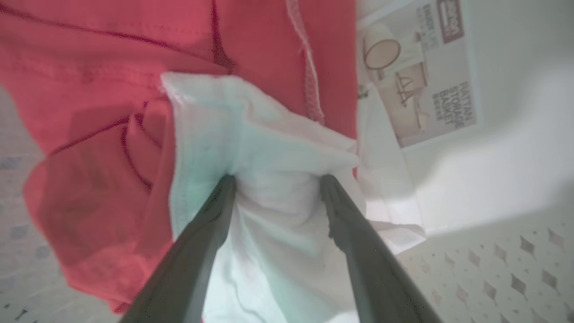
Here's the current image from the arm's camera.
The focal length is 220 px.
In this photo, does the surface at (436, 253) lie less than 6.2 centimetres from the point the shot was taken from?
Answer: No
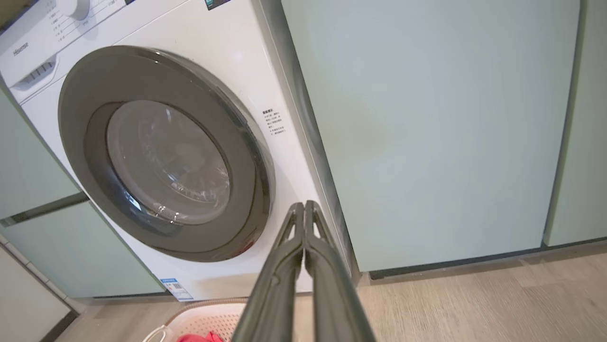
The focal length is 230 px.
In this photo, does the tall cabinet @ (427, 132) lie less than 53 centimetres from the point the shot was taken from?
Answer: Yes
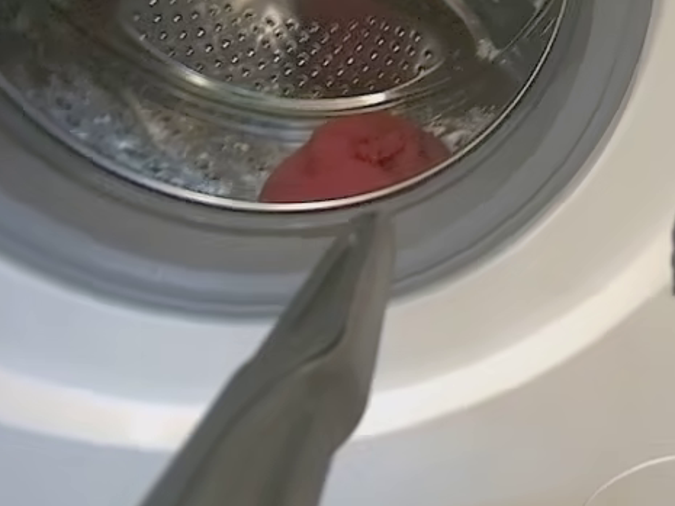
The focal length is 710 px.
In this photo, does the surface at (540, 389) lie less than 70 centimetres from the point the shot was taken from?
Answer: Yes
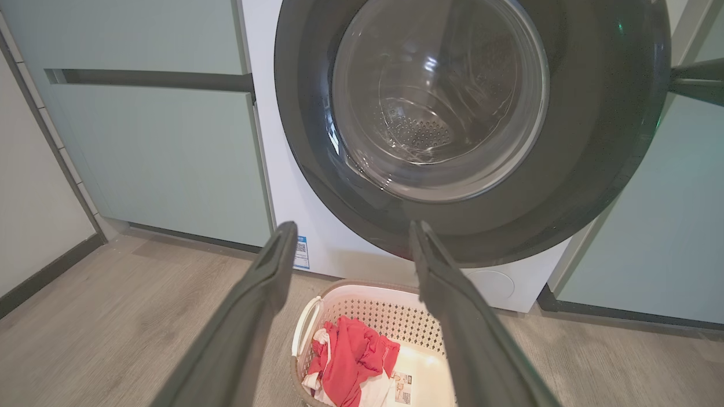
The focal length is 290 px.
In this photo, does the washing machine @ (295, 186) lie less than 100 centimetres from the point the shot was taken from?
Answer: Yes
